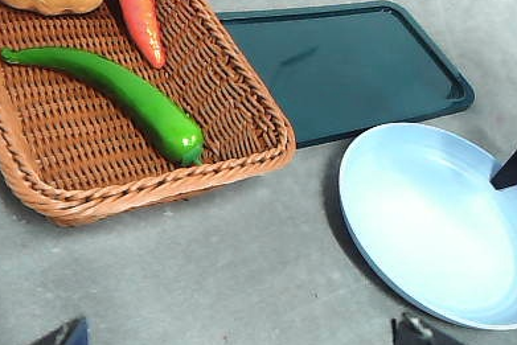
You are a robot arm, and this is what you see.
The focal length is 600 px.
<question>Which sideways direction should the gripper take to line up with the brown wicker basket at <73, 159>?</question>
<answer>Left.</answer>
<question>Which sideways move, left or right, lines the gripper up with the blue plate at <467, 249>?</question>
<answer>Right.</answer>
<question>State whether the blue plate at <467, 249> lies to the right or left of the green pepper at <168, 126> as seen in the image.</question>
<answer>Right.</answer>
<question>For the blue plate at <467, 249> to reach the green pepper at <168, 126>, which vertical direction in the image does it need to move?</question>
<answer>Up.</answer>
